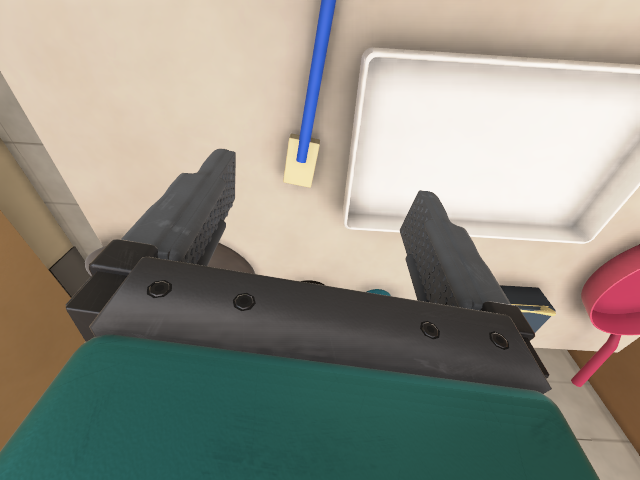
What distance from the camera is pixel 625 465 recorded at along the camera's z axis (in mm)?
1418

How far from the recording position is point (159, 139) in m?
0.420

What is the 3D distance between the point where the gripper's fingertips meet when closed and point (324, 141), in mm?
288

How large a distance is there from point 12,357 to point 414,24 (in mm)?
1799

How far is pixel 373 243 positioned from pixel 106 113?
1.527 feet

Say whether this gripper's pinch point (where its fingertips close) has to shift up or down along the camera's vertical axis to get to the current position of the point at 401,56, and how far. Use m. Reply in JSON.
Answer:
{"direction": "up", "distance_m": 0.172}

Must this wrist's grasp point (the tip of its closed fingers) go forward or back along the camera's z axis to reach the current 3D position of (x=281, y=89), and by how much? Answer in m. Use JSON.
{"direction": "forward", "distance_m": 0.219}

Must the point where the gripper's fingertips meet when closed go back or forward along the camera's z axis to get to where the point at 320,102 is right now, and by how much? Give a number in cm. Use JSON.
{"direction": "forward", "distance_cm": 22.8}

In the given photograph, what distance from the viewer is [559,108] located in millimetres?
369

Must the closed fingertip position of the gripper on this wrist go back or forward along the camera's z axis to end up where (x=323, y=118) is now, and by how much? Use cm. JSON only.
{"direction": "forward", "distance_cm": 24.1}

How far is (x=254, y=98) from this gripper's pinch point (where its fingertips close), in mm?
296

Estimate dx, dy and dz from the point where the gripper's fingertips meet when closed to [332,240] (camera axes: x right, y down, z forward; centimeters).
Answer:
(2.1, 2.6, 38.0)

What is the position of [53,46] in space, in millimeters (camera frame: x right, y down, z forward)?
(-332, -241, 349)

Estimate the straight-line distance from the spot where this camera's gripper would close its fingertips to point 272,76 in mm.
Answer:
288

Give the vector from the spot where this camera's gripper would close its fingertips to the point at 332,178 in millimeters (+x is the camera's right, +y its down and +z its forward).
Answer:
(17, -74, 299)

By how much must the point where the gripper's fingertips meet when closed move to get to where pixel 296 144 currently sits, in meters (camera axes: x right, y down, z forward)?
(-0.036, -0.110, 0.243)

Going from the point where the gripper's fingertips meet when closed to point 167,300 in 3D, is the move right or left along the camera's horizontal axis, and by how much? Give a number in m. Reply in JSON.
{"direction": "left", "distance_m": 0.034}

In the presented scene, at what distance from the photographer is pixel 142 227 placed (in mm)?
85

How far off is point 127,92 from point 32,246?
4.836 feet

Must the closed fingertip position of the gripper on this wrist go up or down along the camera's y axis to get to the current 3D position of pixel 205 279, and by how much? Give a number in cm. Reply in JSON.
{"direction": "down", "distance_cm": 3.4}
